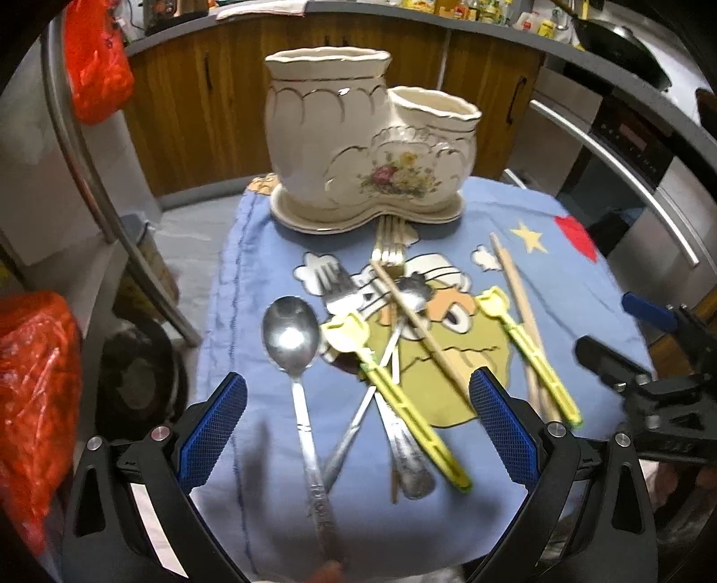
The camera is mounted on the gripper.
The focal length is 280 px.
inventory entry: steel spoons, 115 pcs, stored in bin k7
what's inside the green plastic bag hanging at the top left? the bag is red, and its contents aren't clear
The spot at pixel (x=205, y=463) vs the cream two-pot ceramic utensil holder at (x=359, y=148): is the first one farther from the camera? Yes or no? No
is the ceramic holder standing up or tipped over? it's standing upright.
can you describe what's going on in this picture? a gripper is reaching over a table with a cartoon-print cloth, where spoons, forks, wooden sticks and yellow-green plastic utensils are scattered about. a floral ceramic holder sits at the back of the table, with wooden kitchen cabinets and a counter behind it.
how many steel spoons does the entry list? the entry lists 115 pcs of steel spoons.
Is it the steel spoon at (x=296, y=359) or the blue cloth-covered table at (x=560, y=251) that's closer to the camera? The steel spoon is the nearer one.
